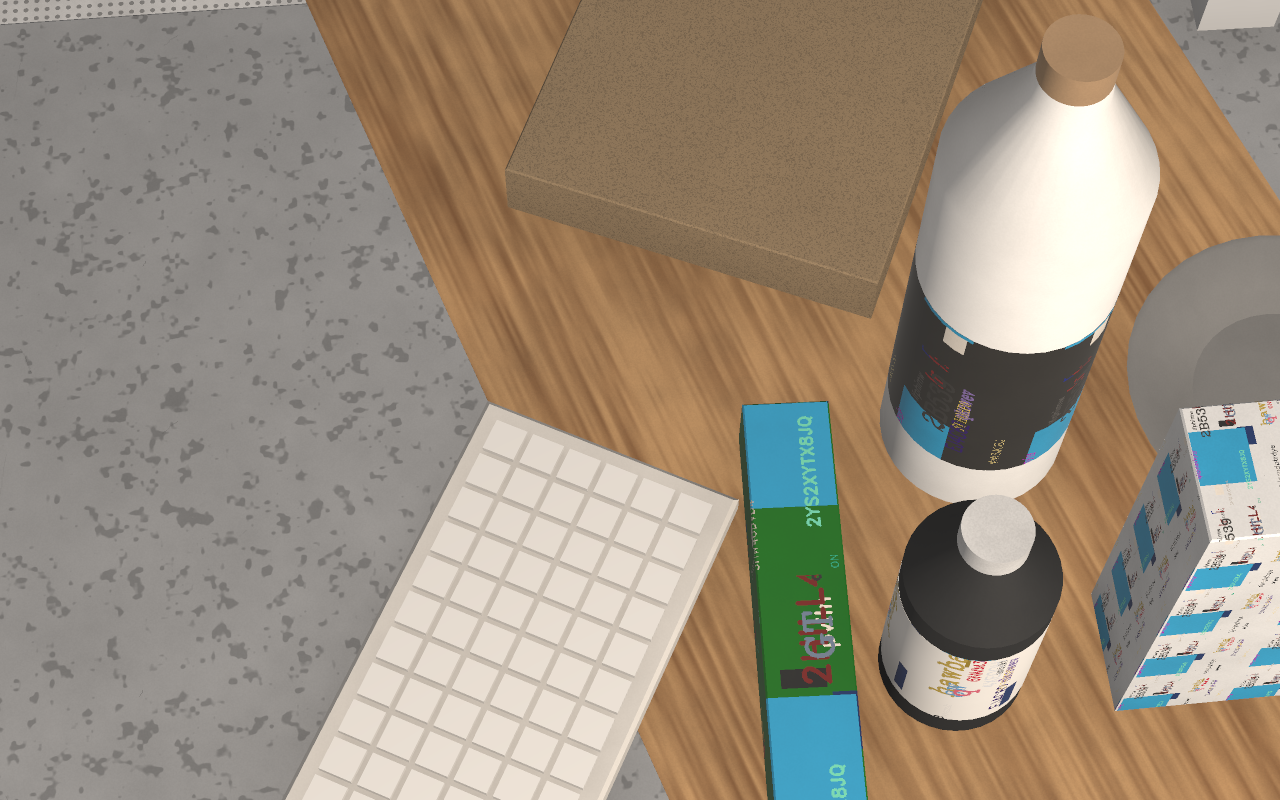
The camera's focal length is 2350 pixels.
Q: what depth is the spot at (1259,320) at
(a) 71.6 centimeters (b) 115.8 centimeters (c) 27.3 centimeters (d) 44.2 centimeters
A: b
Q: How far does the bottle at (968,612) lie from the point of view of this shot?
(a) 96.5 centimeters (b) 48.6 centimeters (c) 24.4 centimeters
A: a
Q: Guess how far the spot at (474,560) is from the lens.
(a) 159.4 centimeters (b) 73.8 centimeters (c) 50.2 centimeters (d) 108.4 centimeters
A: d
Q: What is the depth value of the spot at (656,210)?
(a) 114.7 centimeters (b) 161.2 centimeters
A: a
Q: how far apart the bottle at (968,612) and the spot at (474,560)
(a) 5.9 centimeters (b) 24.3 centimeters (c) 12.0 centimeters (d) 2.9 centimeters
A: b
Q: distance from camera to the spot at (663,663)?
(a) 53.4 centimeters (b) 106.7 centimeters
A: b
